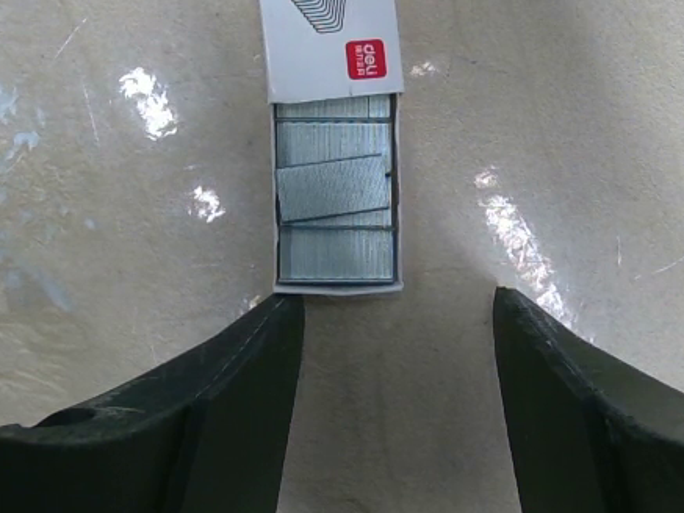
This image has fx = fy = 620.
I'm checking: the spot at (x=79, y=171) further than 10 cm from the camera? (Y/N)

Y

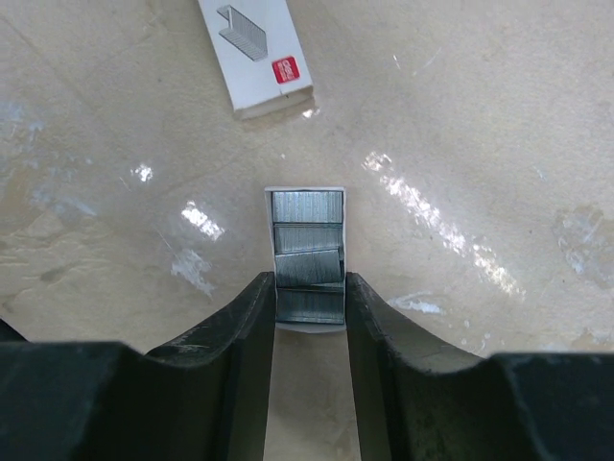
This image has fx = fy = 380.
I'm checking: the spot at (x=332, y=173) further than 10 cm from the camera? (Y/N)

Y

